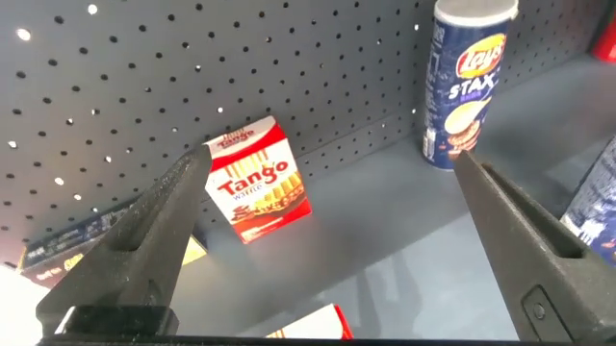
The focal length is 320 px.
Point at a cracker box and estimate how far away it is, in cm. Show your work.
Location: (253, 185)
Edge pixels: (212, 198), (294, 164)
Size in the image = sqrt((294 - 212)**2 + (198 - 164)**2) = 89 px
Real size ~ 9.9 cm
Depth = focal length * real size / size in the image = 320 * 9.9 / 89 = 35.6 cm
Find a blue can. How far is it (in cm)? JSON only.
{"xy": [472, 20], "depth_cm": 28.9}
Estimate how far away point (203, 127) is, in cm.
34.8
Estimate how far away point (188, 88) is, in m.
0.312
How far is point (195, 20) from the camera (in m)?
0.275
